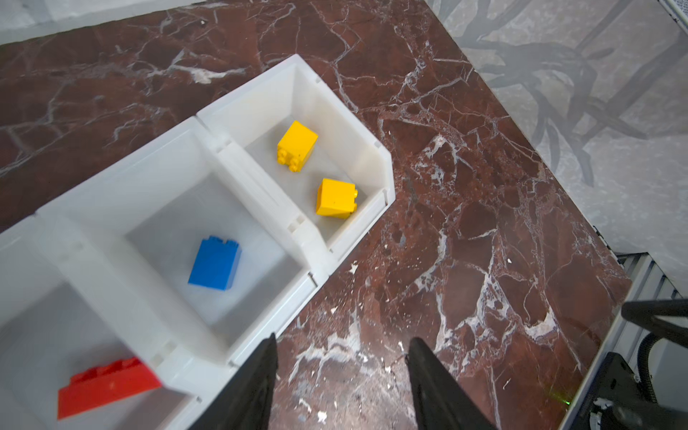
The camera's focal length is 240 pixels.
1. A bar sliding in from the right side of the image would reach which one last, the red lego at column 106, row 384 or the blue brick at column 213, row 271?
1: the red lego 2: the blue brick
1: the red lego
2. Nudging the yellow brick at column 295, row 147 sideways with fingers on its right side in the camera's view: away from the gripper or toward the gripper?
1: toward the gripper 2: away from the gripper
2: away from the gripper
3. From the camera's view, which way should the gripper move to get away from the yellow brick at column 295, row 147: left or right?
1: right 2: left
1: right
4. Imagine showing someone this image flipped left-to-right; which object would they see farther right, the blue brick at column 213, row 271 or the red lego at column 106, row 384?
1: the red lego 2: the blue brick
1: the red lego
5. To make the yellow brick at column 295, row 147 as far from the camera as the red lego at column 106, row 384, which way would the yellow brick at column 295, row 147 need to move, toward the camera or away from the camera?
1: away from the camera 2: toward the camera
2: toward the camera
